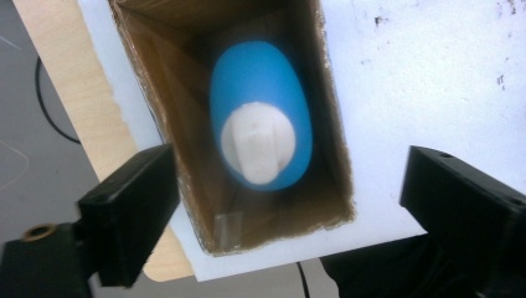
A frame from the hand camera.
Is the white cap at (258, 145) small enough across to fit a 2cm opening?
no
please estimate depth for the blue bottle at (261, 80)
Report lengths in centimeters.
13.1cm
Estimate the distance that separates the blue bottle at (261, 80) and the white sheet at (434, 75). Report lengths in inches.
9.5in
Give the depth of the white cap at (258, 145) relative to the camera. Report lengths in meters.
0.109m
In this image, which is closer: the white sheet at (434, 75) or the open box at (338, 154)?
the open box
